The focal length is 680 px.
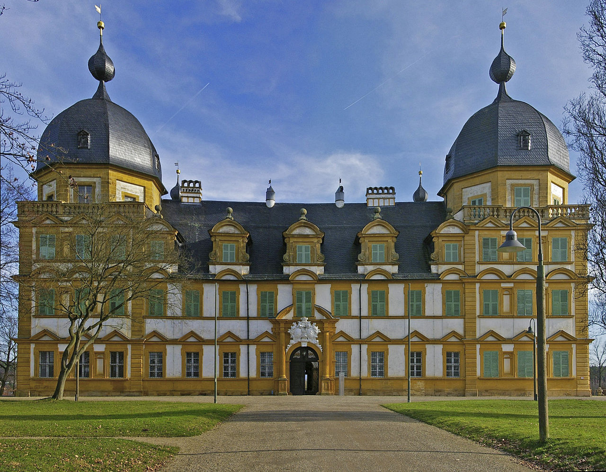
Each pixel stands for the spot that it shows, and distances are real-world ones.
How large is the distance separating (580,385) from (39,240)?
109 feet

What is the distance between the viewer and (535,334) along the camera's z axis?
38281 millimetres

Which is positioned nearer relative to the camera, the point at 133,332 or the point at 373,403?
the point at 373,403

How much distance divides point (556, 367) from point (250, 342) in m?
18.3

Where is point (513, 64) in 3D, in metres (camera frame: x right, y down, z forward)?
(14.41, -11.70, 46.19)

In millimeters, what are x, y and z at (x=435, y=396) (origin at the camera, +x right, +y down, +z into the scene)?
(7927, 9566, 40344)

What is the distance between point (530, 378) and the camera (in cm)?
3997

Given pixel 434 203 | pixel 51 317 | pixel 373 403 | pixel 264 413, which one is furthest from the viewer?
pixel 434 203

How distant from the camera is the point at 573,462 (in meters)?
14.2

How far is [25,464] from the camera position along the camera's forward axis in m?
12.8

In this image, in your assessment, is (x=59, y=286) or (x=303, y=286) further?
(x=303, y=286)

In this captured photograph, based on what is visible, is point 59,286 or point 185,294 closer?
point 59,286

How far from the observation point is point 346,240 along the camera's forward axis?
43938 millimetres

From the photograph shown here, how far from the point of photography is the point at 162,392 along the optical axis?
40031mm

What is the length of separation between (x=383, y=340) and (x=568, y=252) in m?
12.4

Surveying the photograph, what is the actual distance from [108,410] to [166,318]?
51.6 ft

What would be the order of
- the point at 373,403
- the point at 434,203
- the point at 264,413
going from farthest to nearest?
the point at 434,203, the point at 373,403, the point at 264,413

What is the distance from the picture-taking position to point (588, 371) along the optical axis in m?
40.3

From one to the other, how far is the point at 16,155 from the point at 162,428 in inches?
470

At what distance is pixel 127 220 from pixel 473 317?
21.0 metres

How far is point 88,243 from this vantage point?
108ft

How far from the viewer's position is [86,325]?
40.5 metres

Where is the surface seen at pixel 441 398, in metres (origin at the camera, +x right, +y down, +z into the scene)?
(7.70, 9.05, 37.59)
